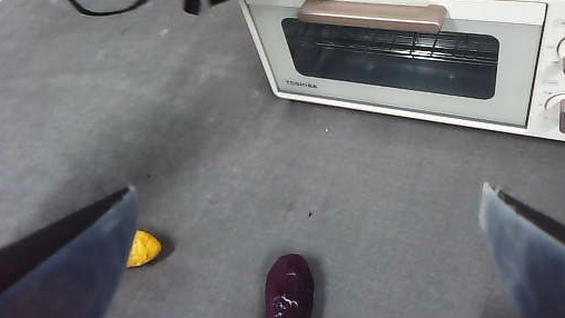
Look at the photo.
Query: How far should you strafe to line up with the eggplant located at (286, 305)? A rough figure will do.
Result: Left 3cm.
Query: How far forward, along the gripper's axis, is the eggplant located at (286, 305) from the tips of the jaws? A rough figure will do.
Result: Around 23cm.
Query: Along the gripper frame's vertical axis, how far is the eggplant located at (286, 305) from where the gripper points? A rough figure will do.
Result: Down 25cm.
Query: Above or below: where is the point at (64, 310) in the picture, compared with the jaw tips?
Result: Below.
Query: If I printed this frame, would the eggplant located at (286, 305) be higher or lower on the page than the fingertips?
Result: Lower.
